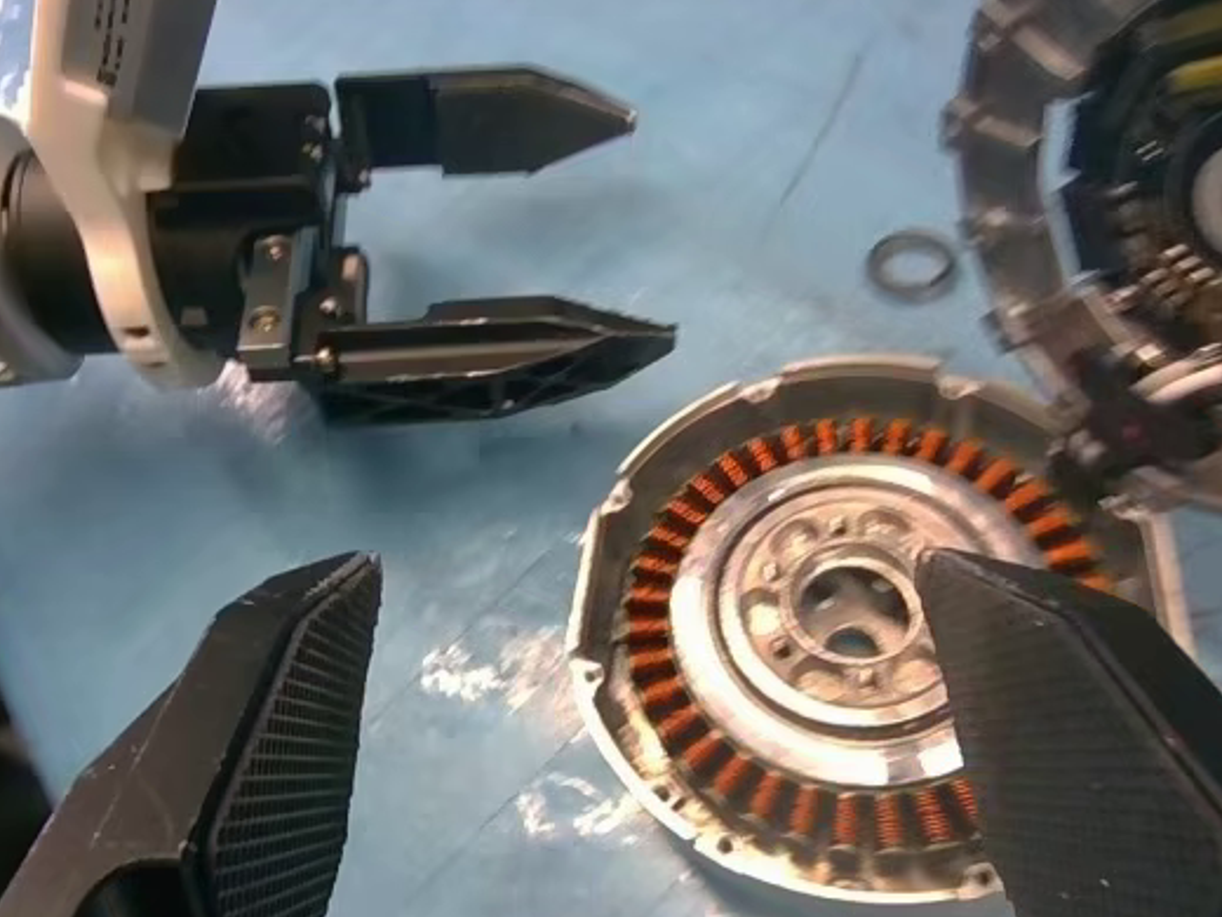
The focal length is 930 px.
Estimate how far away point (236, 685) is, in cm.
7.1
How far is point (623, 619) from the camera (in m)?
0.17
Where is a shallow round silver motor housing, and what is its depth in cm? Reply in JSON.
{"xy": [760, 692], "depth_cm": 15.3}
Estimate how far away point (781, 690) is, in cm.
15.2
